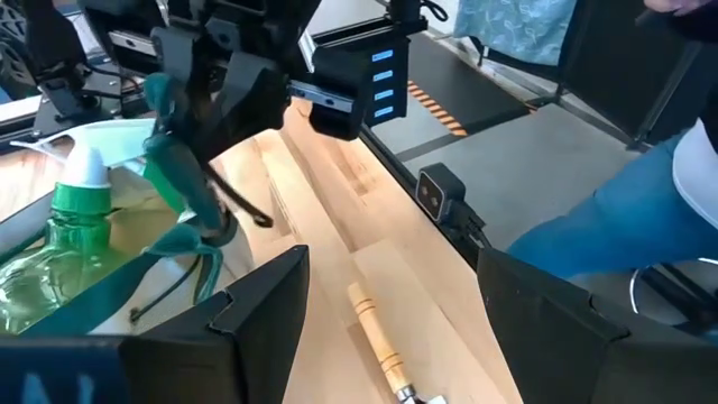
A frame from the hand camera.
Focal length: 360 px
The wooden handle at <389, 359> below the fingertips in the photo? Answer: Yes.
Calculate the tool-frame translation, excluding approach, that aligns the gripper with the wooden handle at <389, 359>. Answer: 1.2 centimetres to the right, then 16.3 centimetres down.
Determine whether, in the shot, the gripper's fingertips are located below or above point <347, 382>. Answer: Above.
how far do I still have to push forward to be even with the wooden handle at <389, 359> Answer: 13.7 centimetres.
